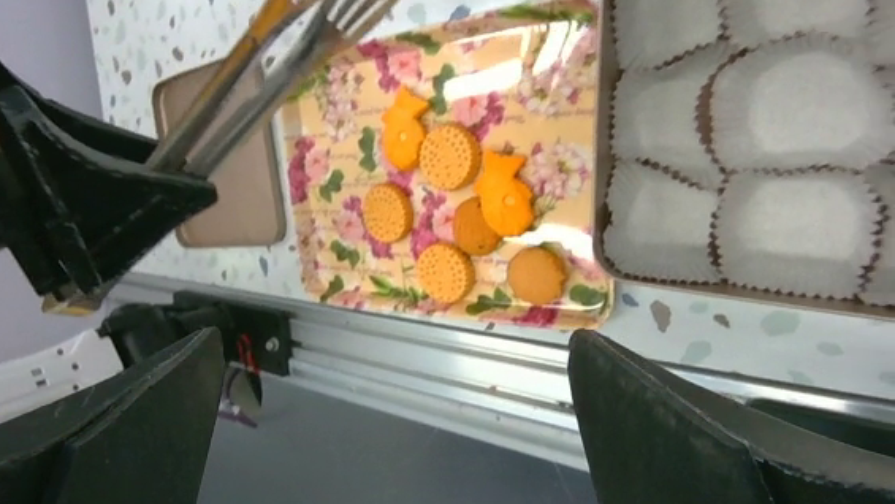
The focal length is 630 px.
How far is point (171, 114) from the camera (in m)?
0.687
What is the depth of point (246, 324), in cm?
66.0
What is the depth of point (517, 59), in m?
0.418
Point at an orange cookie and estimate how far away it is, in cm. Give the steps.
Location: (385, 208)
Opposite edges: (387, 184), (387, 241)
Span in pixels = 241 − 184 = 57 px
Real span ≈ 4.6 cm
Depth = focal length × real span / span in pixels = 630 × 4.6 / 57 = 50.8 cm
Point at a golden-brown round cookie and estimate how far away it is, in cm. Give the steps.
Location: (445, 271)
Opposite edges: (424, 250), (467, 294)
Span in pixels = √((467 − 424)² + (294 − 250)²) = 62 px
Real span ≈ 4.8 cm
Depth = focal length × real span / span in pixels = 630 × 4.8 / 62 = 48.8 cm
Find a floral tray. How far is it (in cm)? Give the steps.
Location: (509, 73)
Opposite edges: (437, 26), (454, 314)
Span in pixels = √((454 − 437)² + (314 − 26)²) = 289 px
Real span ≈ 21.2 cm
Depth = focal length × real span / span in pixels = 630 × 21.2 / 289 = 46.2 cm
